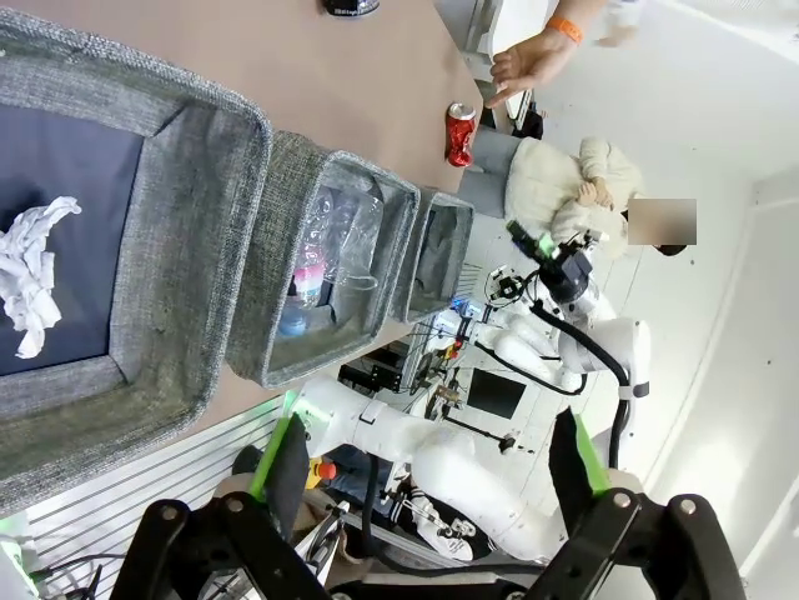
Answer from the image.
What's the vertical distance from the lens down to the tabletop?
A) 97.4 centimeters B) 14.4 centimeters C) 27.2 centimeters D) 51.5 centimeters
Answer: C
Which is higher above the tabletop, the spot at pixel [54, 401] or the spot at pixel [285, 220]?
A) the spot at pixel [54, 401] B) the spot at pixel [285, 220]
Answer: B
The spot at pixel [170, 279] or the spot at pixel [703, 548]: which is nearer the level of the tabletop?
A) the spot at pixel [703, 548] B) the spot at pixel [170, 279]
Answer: B
